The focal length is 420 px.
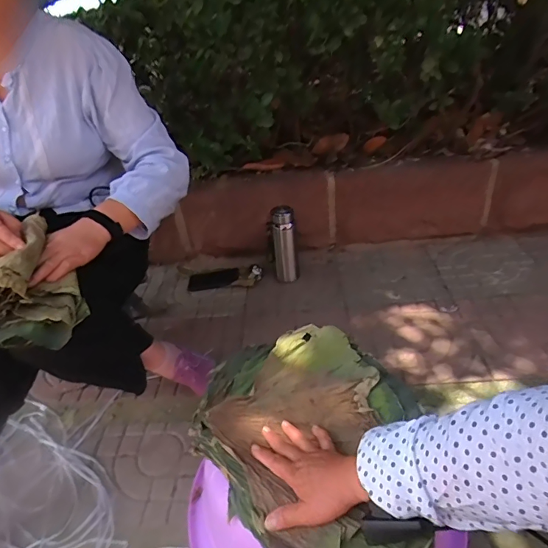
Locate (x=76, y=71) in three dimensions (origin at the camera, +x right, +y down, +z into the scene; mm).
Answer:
(-352, -361, 756)

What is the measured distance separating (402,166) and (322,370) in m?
0.836

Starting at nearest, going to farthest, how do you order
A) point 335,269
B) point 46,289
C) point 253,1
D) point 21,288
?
point 21,288 < point 46,289 < point 253,1 < point 335,269

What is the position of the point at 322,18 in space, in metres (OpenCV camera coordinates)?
(0.117, -0.612, 1.024)

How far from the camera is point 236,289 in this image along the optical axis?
4.430ft

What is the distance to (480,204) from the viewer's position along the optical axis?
1330 millimetres

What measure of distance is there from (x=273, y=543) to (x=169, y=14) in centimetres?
110.3

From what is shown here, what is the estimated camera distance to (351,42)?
107.8cm

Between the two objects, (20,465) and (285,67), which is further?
(285,67)

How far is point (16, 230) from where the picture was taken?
679 millimetres

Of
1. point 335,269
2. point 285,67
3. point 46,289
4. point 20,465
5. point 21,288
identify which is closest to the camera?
point 21,288

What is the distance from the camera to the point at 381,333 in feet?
3.605

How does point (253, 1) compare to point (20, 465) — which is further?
point (253, 1)

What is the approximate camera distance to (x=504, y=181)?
128.0 centimetres

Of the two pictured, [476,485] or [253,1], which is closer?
[476,485]

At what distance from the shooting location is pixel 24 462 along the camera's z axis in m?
0.895

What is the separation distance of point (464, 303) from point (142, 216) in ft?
2.885

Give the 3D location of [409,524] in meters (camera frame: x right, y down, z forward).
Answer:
(0.147, 0.273, 0.455)

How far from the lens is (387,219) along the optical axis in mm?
1365

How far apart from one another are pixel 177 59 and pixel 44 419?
0.944 meters

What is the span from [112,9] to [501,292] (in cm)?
121.9

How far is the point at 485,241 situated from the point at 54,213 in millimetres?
1256

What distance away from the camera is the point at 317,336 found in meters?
0.785
